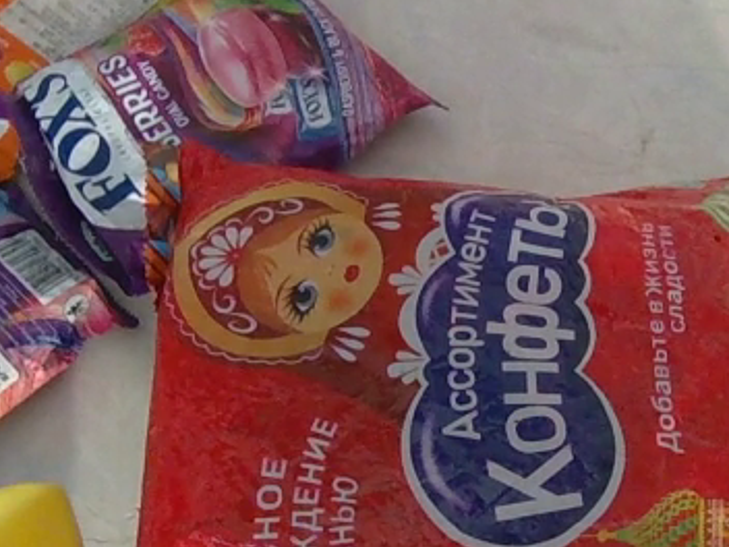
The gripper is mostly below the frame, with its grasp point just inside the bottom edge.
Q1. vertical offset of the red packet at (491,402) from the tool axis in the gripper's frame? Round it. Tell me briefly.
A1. It's 8 cm down in the gripper's frame.

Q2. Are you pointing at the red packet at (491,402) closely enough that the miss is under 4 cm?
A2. No

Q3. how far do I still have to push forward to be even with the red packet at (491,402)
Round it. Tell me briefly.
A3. About 12 cm, forward only.

